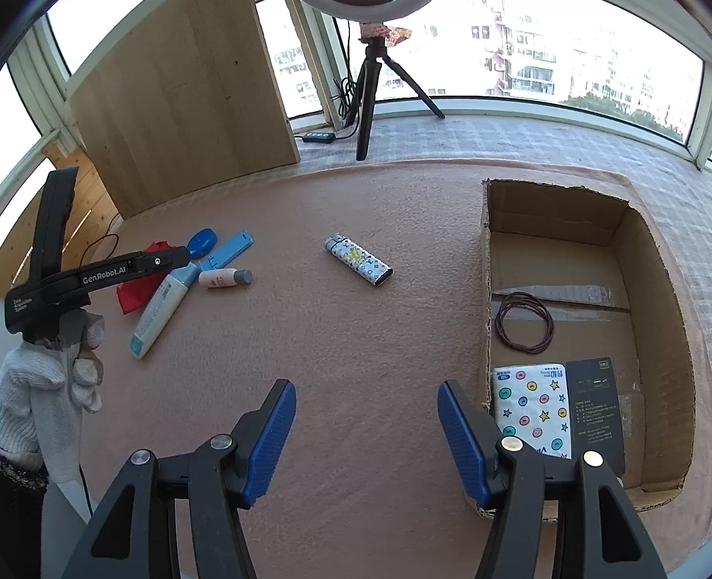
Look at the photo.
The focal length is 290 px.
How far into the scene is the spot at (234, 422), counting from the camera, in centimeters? 22.6 centimeters
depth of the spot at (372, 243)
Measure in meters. 0.306 meters
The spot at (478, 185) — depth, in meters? 0.323 meters
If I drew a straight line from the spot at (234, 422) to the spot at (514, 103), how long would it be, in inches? 26.3 inches
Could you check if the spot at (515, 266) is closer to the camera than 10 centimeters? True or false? false
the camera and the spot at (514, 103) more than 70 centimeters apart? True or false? false
